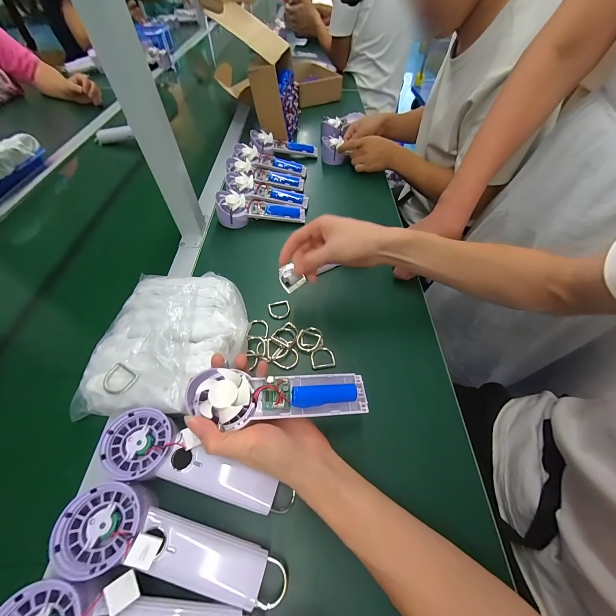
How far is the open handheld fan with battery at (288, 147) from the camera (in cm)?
71.3
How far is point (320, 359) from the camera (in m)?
0.371
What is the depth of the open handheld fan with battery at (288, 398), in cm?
27.1
